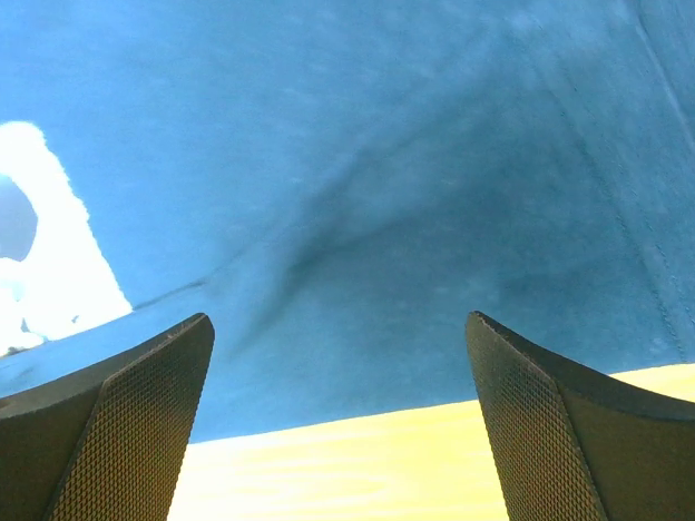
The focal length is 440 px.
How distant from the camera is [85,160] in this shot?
21.4 cm

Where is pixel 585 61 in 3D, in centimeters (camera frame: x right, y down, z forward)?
(7.2, -6.0, 13.1)

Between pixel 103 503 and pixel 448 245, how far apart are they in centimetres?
13.0

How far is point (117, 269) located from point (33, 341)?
10.9 centimetres

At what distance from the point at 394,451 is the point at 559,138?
0.160 metres

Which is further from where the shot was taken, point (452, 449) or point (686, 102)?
point (452, 449)

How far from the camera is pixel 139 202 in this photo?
212 mm

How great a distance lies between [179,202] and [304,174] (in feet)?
0.219

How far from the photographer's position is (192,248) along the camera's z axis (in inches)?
8.32

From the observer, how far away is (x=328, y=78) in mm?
159

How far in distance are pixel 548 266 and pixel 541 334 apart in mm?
28

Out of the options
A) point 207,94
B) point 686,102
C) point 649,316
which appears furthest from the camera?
point 207,94

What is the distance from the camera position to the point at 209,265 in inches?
8.33

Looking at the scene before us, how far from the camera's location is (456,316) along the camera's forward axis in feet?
0.579

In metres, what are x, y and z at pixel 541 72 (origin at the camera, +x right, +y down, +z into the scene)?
(0.061, -0.059, 0.136)

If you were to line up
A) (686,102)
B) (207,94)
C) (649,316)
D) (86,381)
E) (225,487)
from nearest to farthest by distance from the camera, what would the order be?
(86,381), (686,102), (649,316), (207,94), (225,487)

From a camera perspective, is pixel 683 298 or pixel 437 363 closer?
pixel 683 298

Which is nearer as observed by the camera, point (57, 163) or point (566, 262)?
point (566, 262)

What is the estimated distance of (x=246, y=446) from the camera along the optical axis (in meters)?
0.253

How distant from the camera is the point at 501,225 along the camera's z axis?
15.7cm

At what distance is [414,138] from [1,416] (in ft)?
0.447

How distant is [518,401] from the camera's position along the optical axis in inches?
3.95

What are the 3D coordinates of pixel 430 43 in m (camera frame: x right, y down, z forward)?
(0.027, -0.071, 0.144)
